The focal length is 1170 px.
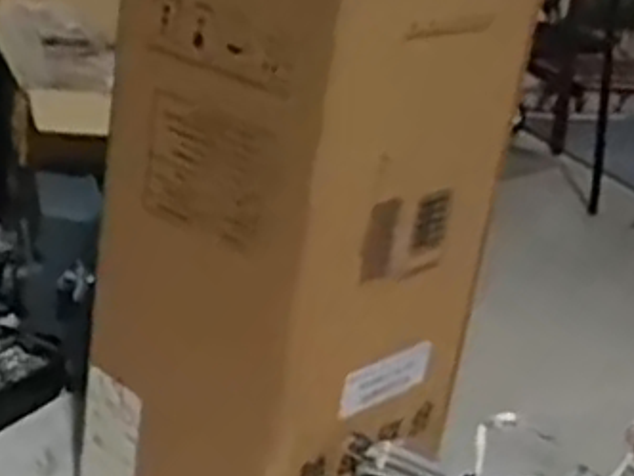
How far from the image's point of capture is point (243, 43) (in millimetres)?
1151

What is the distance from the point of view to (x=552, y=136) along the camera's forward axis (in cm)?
285.7

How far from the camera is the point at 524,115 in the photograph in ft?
9.592

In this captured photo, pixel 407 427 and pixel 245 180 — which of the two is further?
pixel 407 427

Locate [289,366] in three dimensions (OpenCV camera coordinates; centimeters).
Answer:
(-3.1, 14.0, 128.4)

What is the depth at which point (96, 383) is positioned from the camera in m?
1.420

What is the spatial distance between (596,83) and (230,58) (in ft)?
5.732

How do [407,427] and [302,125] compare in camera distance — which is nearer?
[302,125]

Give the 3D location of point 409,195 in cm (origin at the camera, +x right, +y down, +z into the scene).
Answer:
(10.0, -4.6, 128.4)

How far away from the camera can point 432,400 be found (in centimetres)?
146.0

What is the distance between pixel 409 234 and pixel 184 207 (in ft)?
0.814

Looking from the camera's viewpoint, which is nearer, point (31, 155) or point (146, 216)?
point (146, 216)

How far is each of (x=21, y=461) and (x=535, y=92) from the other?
5.499ft

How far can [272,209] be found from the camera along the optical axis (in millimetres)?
1220

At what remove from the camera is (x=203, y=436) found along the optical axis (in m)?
1.355

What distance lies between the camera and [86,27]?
225.5cm

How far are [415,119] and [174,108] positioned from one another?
0.255m

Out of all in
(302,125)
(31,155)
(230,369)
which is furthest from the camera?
(31,155)

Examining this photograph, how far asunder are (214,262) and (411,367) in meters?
0.289

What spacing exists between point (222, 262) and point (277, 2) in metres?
0.302

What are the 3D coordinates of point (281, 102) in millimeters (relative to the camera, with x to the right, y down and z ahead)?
(-35, -135, 1162)

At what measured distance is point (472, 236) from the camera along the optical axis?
143.3cm

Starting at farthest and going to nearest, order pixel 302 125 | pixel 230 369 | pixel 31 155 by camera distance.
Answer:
1. pixel 31 155
2. pixel 230 369
3. pixel 302 125
